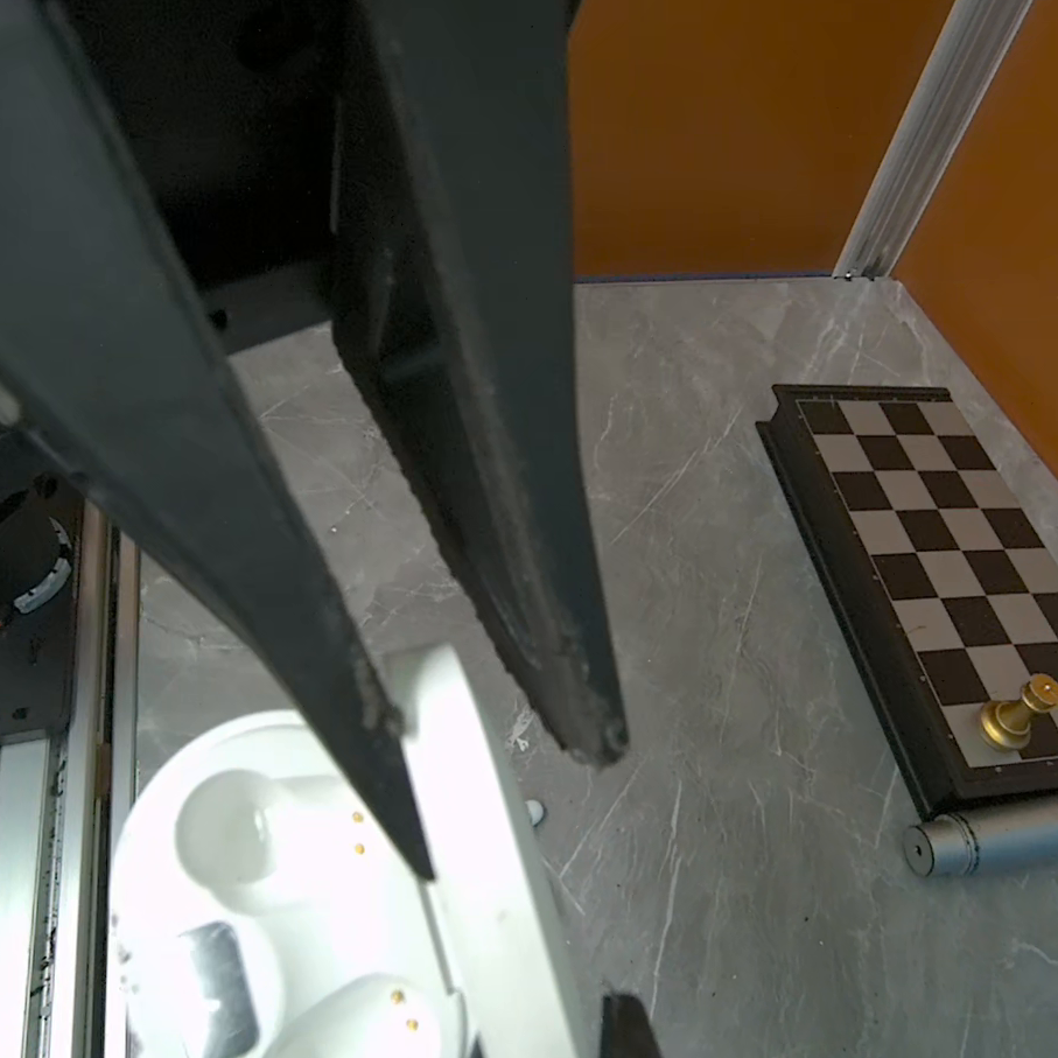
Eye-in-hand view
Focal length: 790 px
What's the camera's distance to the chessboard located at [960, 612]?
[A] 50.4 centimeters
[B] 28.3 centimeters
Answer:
A
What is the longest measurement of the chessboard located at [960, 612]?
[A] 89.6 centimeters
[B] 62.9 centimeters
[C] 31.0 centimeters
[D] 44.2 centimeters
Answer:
C
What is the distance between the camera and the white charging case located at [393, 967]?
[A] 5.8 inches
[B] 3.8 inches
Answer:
B
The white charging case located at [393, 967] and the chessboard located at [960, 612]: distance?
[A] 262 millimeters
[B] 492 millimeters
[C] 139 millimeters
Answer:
B
